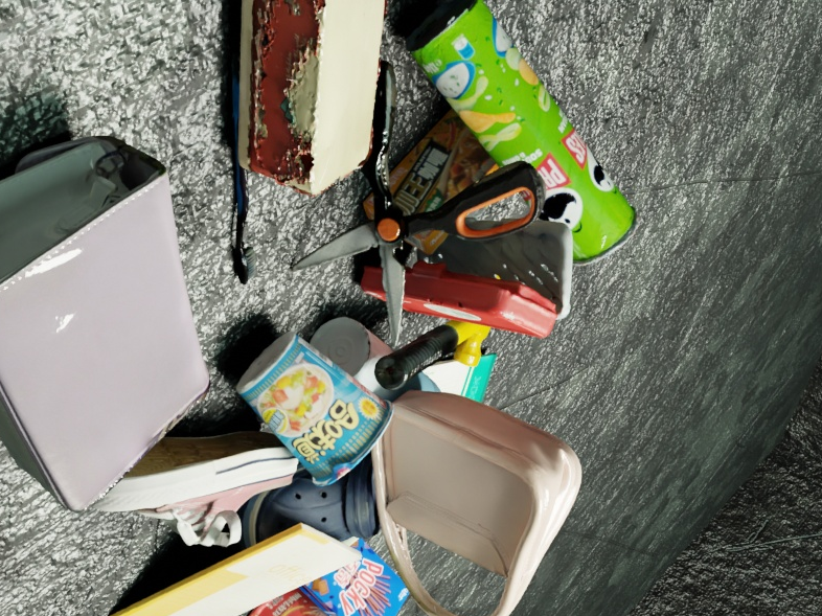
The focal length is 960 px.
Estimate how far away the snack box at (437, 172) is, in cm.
83.8
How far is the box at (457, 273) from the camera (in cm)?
83.6
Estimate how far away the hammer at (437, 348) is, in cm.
96.6
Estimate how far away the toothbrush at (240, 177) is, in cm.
70.0
